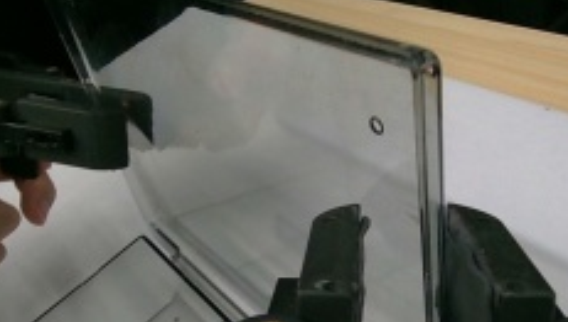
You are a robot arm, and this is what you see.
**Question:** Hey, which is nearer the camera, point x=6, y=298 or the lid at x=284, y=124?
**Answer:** the lid at x=284, y=124

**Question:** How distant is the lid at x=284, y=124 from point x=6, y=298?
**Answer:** 29.5 centimetres

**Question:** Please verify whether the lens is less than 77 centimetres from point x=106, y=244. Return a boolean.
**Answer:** true

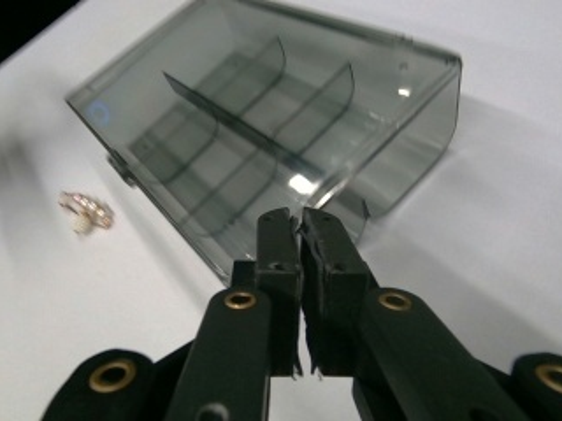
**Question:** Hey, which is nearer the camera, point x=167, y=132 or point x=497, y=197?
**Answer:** point x=497, y=197

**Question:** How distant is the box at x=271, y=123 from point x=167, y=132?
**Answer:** 8.0 centimetres

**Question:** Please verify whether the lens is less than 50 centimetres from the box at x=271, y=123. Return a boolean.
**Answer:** true

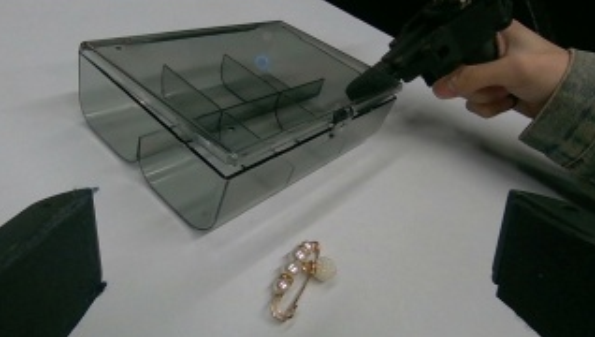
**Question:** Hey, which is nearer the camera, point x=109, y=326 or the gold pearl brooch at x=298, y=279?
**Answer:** point x=109, y=326

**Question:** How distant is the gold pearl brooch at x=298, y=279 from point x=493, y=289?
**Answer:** 12.8 centimetres

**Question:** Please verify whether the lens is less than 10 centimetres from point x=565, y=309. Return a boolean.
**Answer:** true

